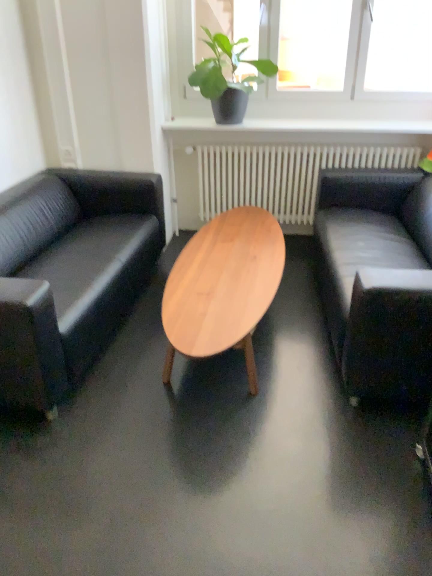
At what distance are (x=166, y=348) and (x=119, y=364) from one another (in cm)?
28

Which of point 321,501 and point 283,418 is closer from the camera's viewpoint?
point 321,501

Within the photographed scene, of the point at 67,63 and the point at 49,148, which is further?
the point at 49,148

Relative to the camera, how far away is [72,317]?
83.9 inches

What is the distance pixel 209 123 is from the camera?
143 inches

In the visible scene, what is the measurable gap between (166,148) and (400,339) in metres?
2.35

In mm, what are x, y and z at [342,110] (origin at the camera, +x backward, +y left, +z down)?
(-3570, -937, -1265)

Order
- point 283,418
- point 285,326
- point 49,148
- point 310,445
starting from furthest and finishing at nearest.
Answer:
point 49,148, point 285,326, point 283,418, point 310,445

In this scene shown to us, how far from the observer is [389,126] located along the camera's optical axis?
3465mm

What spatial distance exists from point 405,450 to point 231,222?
1.65 metres

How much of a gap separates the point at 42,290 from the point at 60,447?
661 millimetres

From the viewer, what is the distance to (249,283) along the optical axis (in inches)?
94.7

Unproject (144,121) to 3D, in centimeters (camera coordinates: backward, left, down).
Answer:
(-336, 49, -111)

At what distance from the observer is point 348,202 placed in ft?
10.7

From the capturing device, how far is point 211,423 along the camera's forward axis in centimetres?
212

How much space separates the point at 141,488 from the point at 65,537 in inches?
12.1

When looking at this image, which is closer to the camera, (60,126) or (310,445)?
(310,445)

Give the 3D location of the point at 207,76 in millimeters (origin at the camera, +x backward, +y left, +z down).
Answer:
(-3520, 59, -1493)

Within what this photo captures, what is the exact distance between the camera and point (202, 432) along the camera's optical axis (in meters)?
2.08

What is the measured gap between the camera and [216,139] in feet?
12.2

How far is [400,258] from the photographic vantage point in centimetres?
257

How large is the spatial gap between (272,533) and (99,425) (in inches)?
34.6

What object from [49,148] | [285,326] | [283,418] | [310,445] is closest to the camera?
[310,445]
